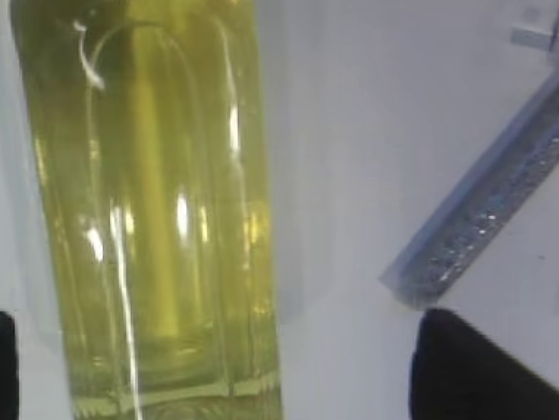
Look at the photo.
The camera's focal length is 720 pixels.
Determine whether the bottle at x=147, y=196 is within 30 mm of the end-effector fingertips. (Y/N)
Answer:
N.
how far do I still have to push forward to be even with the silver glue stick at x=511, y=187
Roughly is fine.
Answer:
124 mm.
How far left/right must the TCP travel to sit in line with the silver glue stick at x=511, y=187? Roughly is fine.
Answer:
100 mm right.
